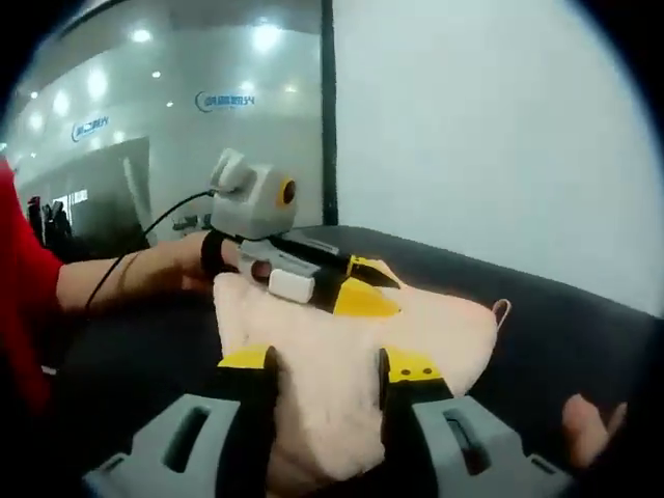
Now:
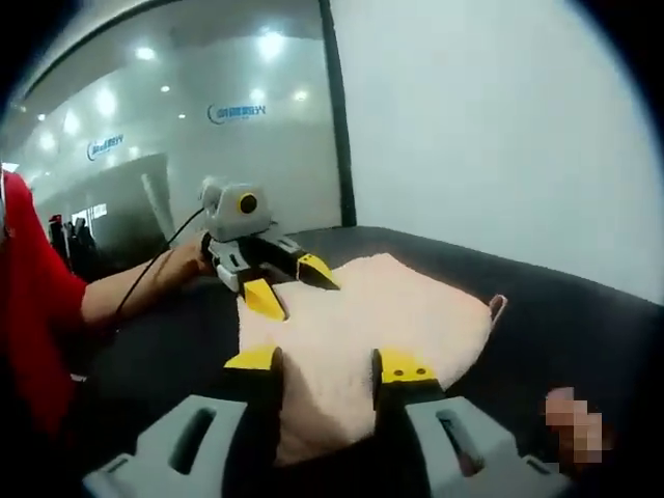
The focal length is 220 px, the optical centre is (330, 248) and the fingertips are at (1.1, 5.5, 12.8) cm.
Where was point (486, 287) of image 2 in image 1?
[485, 293]
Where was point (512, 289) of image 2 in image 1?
[512, 296]
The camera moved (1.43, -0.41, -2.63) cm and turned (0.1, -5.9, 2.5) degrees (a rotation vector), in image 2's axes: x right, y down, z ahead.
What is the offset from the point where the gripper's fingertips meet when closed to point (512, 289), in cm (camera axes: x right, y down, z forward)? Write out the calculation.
In image 1: (512, 296)
Lens distortion: noticeable, but triangulation still works here
Corrected for the turn = (512, 296) rotated by (-0.1, 5.9, -2.5) degrees = (556, 292)
Disparity in x = 556 - 512 = 44 px
Pixels from centre = 556 - 330 = 226 px
Depth = (focal length * move right - pixels from centre * move ahead) / disparity = (220 * 1.43 - 226 * (-2.63)) / 44 = (314.6 - (-594.38)) / 44 = 908.98 / 44 = 20.7 cm
Right of the camera ≈ 23.3 cm
Down from the camera ≈ 5.4 cm
Offset = (right, down, depth) - fingertips = (23.3, 5.4, 20.7) - (1.1, 5.5, 12.8) = (22.2, -0.1, 7.9) cm
Between the fingers? no
